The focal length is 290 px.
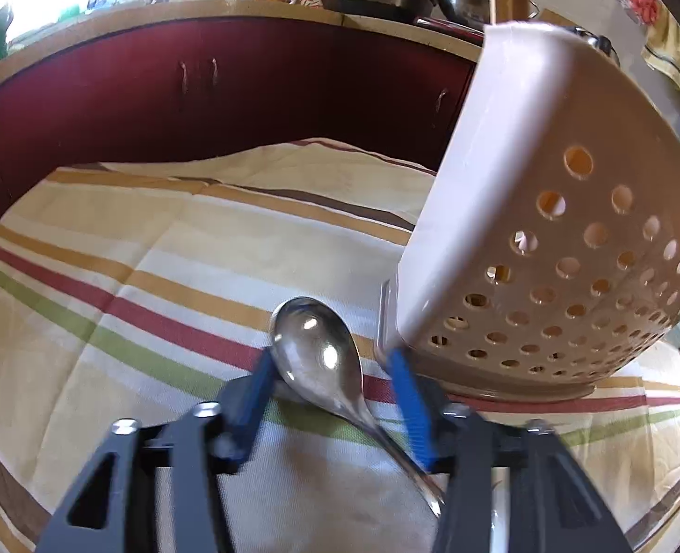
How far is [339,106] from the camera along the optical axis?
675 millimetres

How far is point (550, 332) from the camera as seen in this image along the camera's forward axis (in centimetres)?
8.8

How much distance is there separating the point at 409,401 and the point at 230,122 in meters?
0.619

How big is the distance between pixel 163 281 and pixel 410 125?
24.62 inches

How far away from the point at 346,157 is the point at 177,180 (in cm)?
18.6

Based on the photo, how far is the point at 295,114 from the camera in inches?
25.48

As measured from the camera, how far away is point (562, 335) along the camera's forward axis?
0.087 meters

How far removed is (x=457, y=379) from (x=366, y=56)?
714mm

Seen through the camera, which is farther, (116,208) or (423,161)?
(423,161)

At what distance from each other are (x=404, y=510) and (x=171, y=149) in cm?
60.5

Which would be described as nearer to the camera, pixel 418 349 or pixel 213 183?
pixel 418 349

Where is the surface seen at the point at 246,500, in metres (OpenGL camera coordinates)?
(-0.036, -0.085, -0.081)

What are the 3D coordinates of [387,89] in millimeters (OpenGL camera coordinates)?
(113, 439, -568)

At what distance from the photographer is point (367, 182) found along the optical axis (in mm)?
271

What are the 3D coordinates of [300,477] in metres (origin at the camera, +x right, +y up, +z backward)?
(-0.015, -0.078, -0.092)

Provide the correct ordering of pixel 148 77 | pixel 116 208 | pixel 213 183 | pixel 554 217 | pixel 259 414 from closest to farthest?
pixel 554 217 → pixel 259 414 → pixel 116 208 → pixel 213 183 → pixel 148 77

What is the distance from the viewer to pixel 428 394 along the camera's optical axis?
0.087m

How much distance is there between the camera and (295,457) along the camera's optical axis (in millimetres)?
97

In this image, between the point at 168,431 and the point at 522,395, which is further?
the point at 522,395

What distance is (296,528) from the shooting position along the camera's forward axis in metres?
0.077

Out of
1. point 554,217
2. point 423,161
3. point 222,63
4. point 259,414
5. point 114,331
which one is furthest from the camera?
point 423,161

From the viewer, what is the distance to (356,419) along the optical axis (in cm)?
10.6

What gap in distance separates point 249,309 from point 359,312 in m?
0.057
